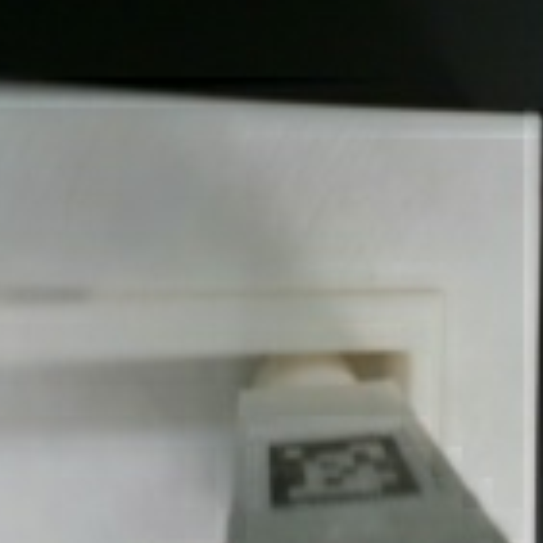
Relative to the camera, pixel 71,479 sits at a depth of 14.1 centimeters.
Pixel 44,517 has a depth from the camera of 14.1 centimeters.
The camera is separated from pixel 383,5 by 14.3 centimeters.
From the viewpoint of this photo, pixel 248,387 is 14.2 centimeters away.
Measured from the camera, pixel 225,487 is 14.3 centimeters away.
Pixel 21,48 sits 13.8 centimeters from the camera.
